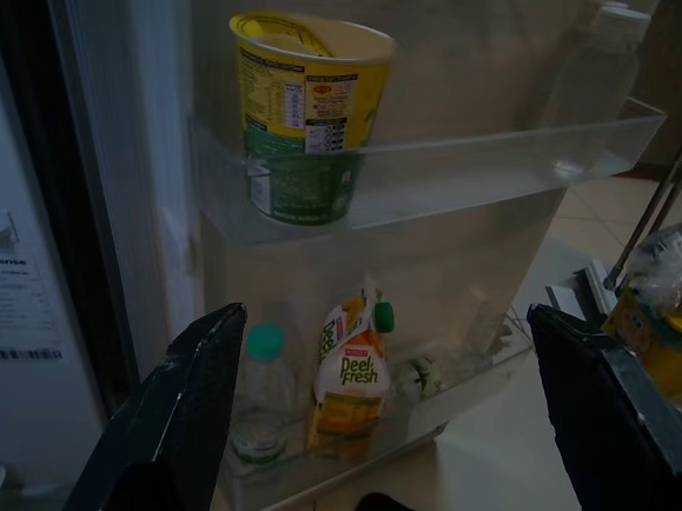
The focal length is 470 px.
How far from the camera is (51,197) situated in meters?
0.32

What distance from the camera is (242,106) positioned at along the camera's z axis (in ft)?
0.87

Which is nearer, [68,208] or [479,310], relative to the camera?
[68,208]

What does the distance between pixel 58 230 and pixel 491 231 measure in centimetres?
44.0

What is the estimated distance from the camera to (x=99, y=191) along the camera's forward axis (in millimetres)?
317

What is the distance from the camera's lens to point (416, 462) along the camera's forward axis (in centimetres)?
86.4

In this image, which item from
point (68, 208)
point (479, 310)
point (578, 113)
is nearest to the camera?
point (68, 208)

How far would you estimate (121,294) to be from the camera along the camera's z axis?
0.37 metres

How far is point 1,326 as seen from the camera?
0.37 m

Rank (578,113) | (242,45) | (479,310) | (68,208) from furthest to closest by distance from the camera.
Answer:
(479,310) > (578,113) > (68,208) > (242,45)

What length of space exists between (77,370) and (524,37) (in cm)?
47.9

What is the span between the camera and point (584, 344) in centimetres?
8.4

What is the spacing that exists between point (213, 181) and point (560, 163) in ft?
0.93

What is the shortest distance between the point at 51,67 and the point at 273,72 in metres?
0.14

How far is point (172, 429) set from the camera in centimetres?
7.0

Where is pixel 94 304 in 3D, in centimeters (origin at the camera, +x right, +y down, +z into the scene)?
(-18.9, 3.8, 37.0)

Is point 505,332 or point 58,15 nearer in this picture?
point 58,15

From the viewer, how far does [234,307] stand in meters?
0.10

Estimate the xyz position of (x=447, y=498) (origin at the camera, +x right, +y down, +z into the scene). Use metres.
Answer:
(0.187, 0.428, 0.817)

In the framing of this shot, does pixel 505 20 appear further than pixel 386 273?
No

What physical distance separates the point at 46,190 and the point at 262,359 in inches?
7.84

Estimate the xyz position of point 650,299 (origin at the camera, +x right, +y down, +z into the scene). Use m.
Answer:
(0.623, 0.089, 0.929)

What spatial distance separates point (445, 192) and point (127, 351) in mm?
291
